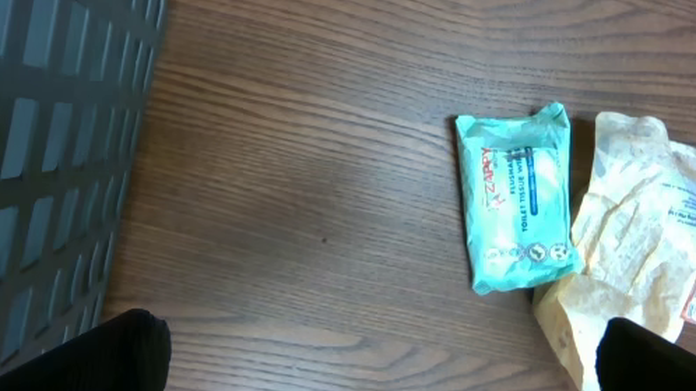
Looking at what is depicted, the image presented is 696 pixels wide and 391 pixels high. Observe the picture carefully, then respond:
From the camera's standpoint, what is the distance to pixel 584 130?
322mm

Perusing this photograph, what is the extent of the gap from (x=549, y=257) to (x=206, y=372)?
25.7 centimetres

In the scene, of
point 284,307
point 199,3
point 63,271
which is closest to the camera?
point 63,271

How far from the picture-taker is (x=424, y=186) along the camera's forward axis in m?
0.324

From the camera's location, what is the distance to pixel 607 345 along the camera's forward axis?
0.090 metres

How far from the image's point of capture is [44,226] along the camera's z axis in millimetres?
191

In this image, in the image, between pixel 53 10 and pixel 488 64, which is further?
pixel 488 64

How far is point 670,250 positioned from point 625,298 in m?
0.046

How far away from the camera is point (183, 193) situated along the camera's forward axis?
31.9 cm

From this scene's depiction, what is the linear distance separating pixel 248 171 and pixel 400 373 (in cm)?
18.6

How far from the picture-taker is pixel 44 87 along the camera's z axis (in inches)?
6.48

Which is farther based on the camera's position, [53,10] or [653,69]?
[653,69]

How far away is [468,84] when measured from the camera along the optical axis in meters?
0.316

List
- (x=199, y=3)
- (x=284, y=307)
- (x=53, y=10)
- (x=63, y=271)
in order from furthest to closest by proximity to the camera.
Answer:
1. (x=284, y=307)
2. (x=199, y=3)
3. (x=63, y=271)
4. (x=53, y=10)

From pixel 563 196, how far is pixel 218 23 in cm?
25.9

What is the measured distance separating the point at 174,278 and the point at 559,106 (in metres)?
0.291

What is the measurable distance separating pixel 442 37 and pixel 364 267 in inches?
6.82

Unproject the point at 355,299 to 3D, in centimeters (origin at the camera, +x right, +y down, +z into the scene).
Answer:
(0.6, 7.5, 33.3)

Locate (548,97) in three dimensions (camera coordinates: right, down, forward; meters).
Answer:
(0.147, -0.072, 0.319)

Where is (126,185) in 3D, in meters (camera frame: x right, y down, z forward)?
(-0.144, -0.007, 0.307)

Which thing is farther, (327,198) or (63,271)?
(327,198)

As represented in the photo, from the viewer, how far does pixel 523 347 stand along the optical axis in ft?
1.127

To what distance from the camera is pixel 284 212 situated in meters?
0.323
